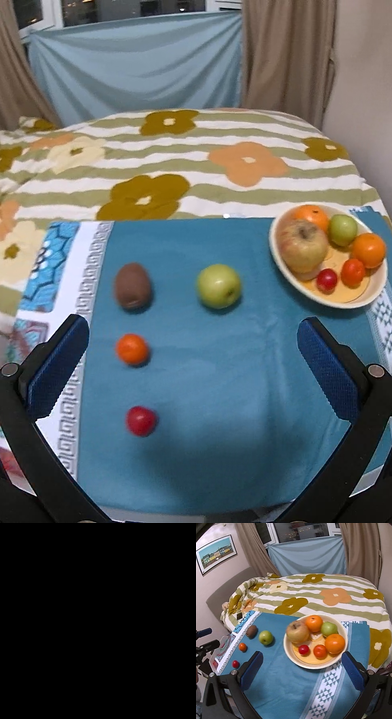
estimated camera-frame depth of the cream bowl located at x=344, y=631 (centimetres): 25.4
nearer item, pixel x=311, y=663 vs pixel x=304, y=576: pixel x=311, y=663
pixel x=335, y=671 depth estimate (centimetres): 21.3
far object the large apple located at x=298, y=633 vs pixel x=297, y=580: pixel x=297, y=580
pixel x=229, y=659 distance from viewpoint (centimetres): 34.3
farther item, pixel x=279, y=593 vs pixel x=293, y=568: pixel x=293, y=568
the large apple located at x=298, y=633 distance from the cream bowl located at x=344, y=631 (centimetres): 14.5
